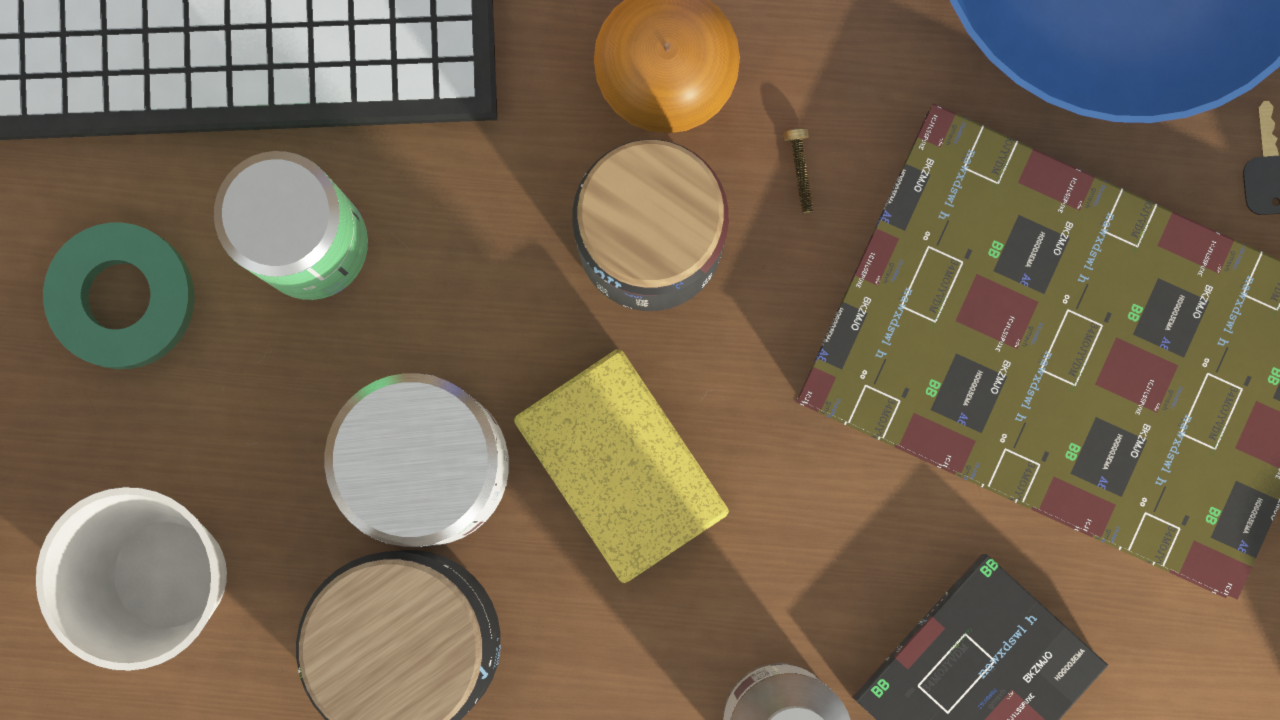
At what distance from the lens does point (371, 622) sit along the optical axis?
1243 mm

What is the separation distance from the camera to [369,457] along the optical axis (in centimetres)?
125.0

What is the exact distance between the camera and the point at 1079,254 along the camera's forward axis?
1.337 meters

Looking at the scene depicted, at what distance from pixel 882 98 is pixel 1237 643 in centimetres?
30.0

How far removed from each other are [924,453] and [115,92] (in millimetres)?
406

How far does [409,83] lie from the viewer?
1353 millimetres

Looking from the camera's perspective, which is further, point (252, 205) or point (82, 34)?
point (82, 34)

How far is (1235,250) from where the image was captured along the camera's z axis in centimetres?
133.7

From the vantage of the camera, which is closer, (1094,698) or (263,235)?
(263,235)

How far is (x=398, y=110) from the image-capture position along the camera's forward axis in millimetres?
1355

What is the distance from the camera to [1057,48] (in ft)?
4.455

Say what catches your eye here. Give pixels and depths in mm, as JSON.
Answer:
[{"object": "can", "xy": [290, 225], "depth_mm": 1232}]

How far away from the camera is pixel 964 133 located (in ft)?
4.399

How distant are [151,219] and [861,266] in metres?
0.330

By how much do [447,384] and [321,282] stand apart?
0.086m

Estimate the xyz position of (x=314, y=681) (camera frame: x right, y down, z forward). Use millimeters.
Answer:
(-137, 136, 1242)

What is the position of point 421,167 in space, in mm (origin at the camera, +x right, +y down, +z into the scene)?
(-102, -90, 1368)
